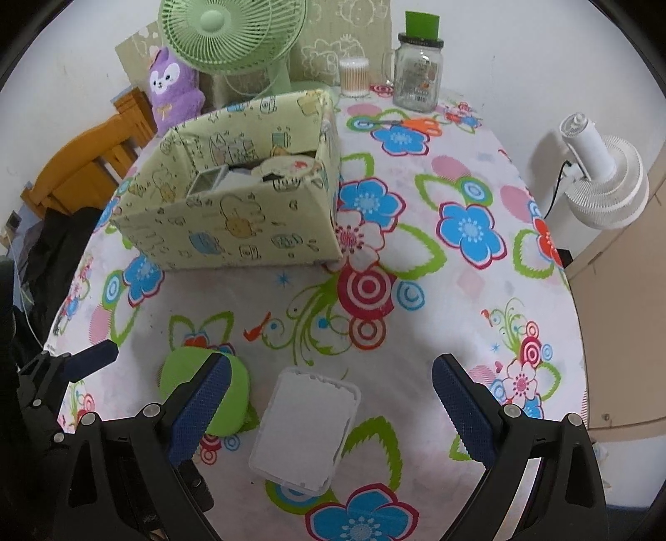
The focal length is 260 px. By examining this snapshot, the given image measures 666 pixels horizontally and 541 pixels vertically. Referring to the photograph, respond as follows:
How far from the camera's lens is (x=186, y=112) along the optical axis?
0.367 m

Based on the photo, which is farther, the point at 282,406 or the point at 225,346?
the point at 225,346

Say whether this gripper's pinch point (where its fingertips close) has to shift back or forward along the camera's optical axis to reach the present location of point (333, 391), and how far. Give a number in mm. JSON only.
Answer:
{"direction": "forward", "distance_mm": 29}

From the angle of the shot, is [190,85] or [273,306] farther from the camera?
[190,85]

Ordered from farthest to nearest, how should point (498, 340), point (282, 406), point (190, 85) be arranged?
point (190, 85), point (498, 340), point (282, 406)

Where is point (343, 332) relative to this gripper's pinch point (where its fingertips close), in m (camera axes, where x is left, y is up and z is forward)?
(-0.009, -0.002, 0.076)

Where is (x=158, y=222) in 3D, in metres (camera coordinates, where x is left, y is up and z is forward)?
(0.136, 0.049, 0.165)

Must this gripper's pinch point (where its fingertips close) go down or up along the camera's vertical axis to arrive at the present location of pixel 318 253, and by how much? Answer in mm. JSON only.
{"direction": "up", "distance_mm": 62}

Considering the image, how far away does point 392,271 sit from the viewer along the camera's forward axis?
0.224m

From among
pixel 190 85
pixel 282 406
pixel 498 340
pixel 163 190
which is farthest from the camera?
pixel 190 85

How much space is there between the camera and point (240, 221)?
6.62 inches

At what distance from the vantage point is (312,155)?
278 millimetres

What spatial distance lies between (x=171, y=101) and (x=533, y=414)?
715 mm

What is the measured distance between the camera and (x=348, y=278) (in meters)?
0.225

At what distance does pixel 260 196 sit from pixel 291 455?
16.8cm

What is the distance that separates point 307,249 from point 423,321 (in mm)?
111

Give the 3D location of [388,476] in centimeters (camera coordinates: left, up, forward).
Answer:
(-4.3, -14.5, 15.1)

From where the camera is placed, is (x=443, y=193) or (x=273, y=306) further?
(x=443, y=193)

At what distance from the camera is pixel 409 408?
0.174 meters

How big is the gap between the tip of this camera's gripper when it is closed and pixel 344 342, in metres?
0.073

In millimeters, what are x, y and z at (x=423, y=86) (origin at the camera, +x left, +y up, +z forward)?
(-147, 315, 296)

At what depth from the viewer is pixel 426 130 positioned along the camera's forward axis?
1.053 ft

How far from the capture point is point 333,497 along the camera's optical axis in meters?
0.147

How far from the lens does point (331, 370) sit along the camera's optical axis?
19.2 cm

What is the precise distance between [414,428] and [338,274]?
145 mm

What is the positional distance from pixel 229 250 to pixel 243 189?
0.074m

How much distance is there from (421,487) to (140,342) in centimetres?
29.9
